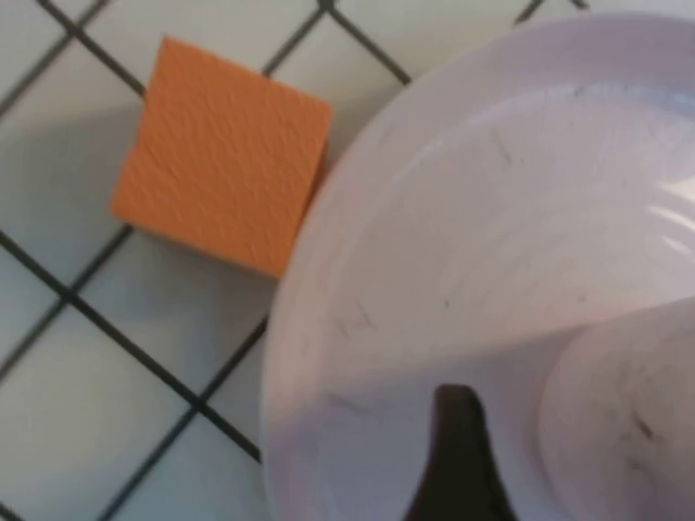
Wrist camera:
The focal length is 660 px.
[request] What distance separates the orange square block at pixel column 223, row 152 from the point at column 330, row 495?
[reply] 3.7 in
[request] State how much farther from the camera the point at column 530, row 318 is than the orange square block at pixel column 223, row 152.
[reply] 1.8 in
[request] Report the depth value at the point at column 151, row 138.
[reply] 5.8 in
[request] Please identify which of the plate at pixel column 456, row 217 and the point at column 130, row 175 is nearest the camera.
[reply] the point at column 130, row 175
